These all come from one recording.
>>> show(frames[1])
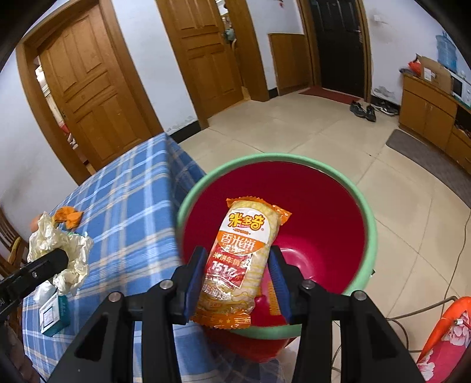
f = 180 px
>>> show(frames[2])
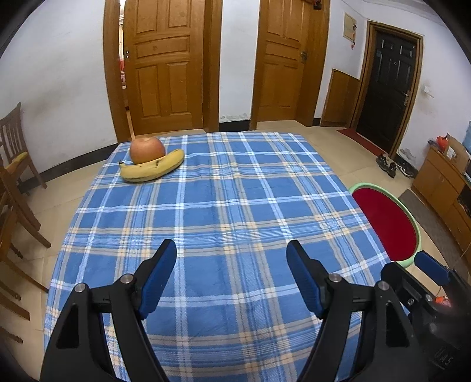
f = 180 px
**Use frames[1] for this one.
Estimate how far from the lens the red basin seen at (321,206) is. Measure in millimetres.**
270 millimetres

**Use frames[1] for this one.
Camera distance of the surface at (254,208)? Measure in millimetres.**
129 millimetres

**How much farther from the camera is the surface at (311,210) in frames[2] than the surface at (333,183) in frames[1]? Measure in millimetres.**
66 millimetres

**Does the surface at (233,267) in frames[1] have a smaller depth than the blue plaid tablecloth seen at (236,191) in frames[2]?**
yes

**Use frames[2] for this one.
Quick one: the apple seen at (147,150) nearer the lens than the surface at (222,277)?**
no

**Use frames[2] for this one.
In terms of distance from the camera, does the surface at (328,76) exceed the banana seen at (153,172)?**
yes

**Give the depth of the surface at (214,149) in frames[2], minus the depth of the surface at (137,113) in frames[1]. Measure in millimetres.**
-988 millimetres

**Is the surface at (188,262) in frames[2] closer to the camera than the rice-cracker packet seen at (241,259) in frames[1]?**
no

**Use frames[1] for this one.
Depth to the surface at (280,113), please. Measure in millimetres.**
1619 millimetres

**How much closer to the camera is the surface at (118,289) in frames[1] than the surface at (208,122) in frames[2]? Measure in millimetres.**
1525 millimetres

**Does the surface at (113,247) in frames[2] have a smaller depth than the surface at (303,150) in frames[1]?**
yes

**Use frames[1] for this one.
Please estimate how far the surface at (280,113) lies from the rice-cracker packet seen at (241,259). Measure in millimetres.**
1843 millimetres

